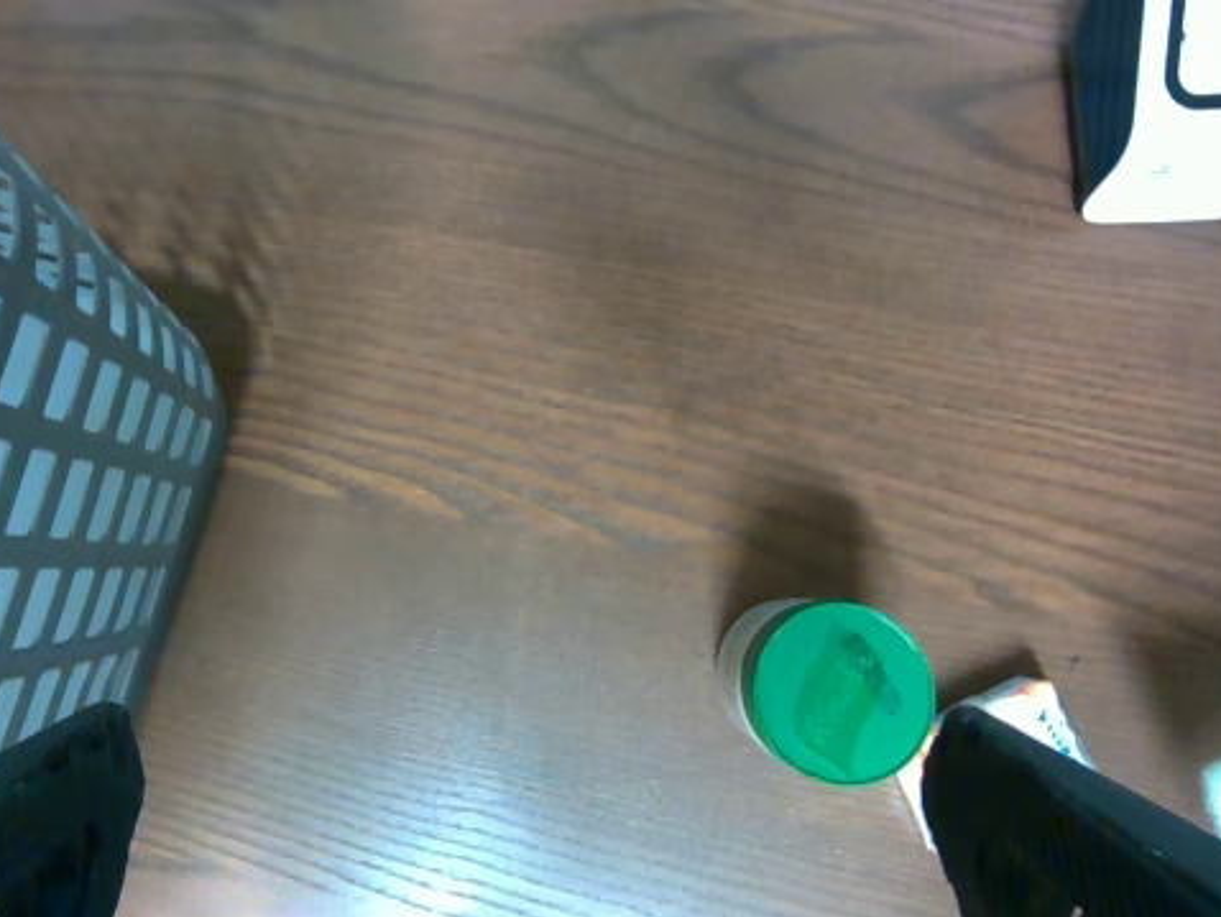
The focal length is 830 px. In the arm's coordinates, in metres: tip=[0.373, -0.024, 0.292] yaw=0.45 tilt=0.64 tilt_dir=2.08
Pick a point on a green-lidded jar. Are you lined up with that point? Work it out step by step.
Green-lidded jar: at (821, 665)
Going straight down, the gripper lands at: (551, 650)
Gap right in the image ≈ 0.100 m
Gap up in the image ≈ -0.002 m
Image right, in the arm's axes = (cos(yaw), sin(yaw)) = (cos(0.45), sin(0.45)) = (0.900, 0.435)
Image up, in the arm's axes = (-sin(yaw), cos(yaw)) = (-0.435, 0.900)
Move = gap right · image right + gap up · image up = 0.100 · (0.900, 0.435) + (-0.002) · (-0.435, 0.900) = (0.091, 0.042) m
Target = tip + move = (0.373, -0.024) + (0.091, 0.042) = (0.464, 0.018) m
Distance to move = √(0.091² + 0.042²) = 0.100 m
Lined up (within 0.02 m)? 0.100 ≥ 0.02, so no
